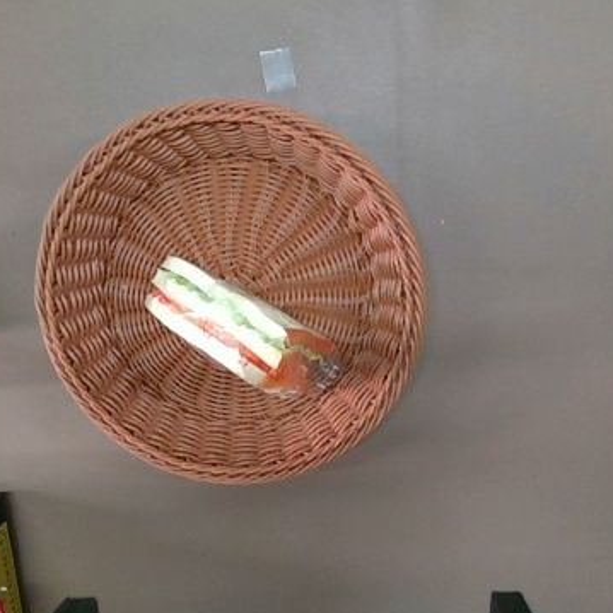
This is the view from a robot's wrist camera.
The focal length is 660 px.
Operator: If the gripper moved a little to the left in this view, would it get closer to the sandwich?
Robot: yes
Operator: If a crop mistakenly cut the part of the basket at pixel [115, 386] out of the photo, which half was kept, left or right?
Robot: right
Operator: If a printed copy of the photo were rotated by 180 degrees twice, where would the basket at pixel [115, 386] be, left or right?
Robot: left
